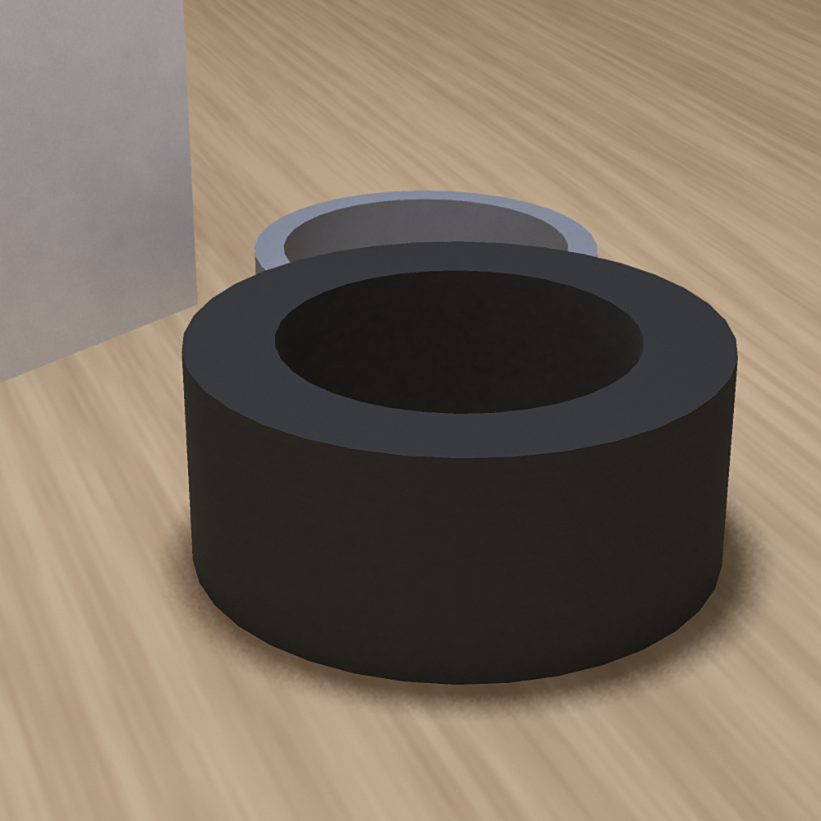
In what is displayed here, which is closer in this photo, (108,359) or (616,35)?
(108,359)

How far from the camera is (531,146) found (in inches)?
26.85

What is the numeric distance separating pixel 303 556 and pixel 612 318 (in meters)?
0.094

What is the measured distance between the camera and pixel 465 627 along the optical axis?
1.199 ft

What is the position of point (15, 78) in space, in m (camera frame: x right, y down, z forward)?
(-0.096, -0.081, 0.475)

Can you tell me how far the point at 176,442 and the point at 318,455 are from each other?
11.5 centimetres

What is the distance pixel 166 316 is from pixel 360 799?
0.229m

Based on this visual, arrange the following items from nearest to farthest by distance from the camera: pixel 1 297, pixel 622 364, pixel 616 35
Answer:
pixel 622 364 → pixel 1 297 → pixel 616 35

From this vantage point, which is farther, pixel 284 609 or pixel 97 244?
pixel 97 244

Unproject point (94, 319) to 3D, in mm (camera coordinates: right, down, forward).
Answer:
(-84, -24, 518)

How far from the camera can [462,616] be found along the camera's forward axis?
0.364m

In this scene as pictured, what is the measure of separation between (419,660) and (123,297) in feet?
0.624

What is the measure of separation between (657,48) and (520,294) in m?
0.396

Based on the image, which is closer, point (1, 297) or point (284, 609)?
point (284, 609)

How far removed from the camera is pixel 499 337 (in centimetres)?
44.2

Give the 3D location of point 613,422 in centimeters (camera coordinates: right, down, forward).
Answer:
(3.8, 0.2, 36.4)

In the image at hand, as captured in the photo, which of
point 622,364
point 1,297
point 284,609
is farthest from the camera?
point 1,297

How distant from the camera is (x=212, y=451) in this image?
1.249ft

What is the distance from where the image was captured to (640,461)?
0.363 meters

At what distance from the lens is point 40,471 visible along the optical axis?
1.484 ft

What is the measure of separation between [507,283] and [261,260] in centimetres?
9.7

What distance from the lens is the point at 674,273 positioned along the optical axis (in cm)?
56.9

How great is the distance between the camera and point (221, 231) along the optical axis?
0.602m
